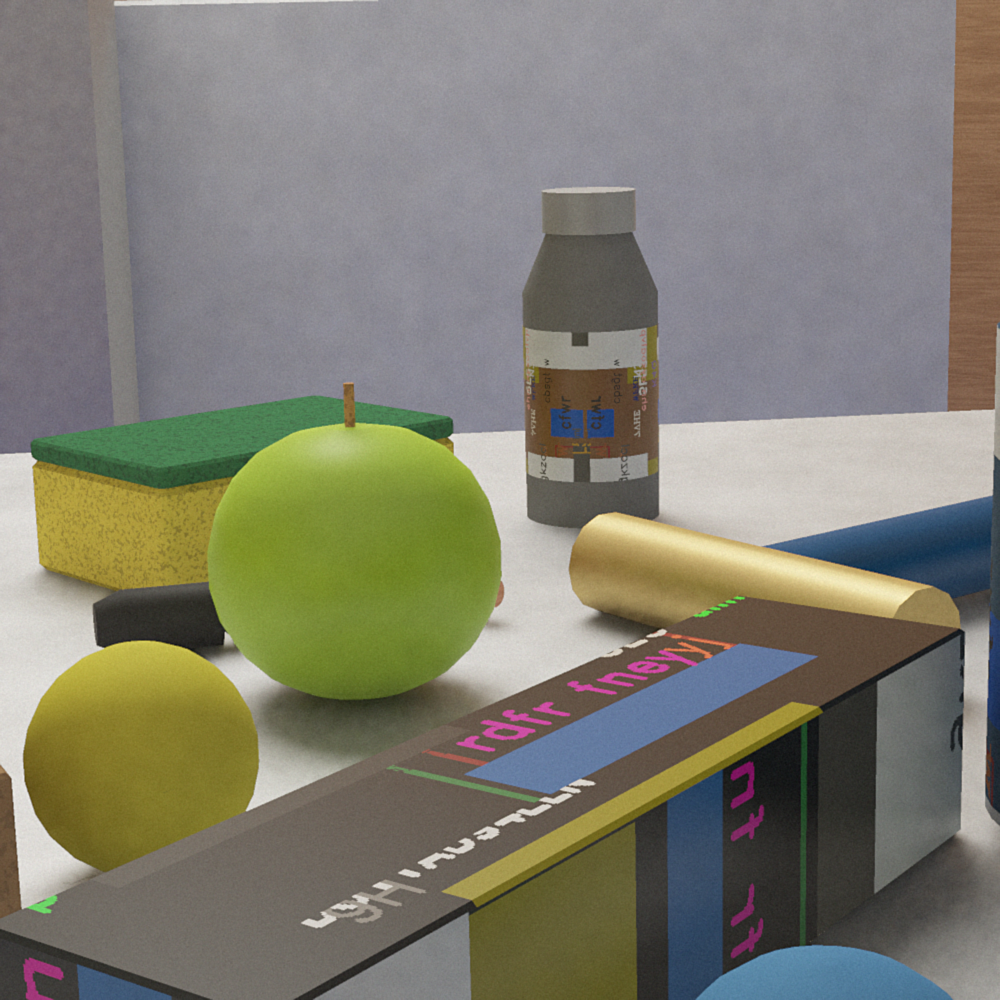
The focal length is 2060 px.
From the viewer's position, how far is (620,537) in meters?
0.534

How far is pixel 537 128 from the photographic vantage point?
1.844 m

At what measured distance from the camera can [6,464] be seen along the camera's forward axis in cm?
78.6

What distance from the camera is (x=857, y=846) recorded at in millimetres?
353

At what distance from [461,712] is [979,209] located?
3231 mm

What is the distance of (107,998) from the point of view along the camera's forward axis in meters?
0.246

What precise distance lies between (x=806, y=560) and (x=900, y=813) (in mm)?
135

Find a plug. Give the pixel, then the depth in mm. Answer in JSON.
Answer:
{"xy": [159, 616], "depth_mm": 517}

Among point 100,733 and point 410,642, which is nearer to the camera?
point 100,733

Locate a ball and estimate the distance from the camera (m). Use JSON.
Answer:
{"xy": [138, 752], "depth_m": 0.357}

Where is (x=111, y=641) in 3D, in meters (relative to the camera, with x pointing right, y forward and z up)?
(-0.098, 0.517, -0.036)

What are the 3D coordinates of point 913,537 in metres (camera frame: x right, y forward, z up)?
(0.107, 0.532, -0.010)

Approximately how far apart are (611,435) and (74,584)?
172 mm

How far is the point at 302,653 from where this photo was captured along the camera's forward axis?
45.7cm

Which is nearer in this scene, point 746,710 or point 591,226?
point 746,710

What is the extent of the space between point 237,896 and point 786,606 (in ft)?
0.538

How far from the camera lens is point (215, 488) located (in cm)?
57.2

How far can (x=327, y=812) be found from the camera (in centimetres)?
29.4

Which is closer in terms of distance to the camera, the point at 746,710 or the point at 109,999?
the point at 109,999
